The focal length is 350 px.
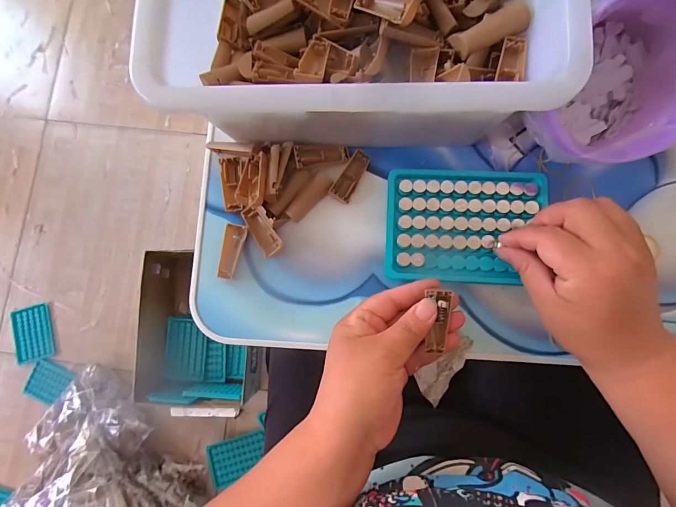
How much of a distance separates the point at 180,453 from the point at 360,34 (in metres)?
0.929

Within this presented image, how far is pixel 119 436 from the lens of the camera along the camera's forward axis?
0.743 metres

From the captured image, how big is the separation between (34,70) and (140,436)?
3.543 ft

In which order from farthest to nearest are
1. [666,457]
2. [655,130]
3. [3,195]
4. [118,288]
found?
[3,195] > [118,288] > [655,130] > [666,457]

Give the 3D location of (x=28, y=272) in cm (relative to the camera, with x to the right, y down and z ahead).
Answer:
(-80.8, 5.0, 92.1)

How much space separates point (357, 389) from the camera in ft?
0.743

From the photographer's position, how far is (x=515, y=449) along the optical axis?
14.00 inches

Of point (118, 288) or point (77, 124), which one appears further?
point (77, 124)

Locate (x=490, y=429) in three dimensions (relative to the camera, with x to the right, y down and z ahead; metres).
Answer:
(0.162, 0.186, 0.373)

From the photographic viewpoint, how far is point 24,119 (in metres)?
1.022

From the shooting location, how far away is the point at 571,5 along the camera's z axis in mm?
219

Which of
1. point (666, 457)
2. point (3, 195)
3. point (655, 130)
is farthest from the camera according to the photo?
point (3, 195)

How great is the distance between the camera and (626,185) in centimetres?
32.0

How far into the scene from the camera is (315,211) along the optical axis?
0.322 metres

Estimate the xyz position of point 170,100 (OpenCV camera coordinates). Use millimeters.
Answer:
(-115, -105, 242)

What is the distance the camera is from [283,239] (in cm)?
32.1

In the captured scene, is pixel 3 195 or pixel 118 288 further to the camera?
pixel 3 195

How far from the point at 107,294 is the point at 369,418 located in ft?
2.927

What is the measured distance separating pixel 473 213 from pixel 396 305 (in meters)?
0.106

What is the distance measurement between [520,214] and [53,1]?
1.431m

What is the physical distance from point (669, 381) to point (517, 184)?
0.556 ft

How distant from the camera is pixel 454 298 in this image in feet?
0.899

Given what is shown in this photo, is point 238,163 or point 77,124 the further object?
point 77,124
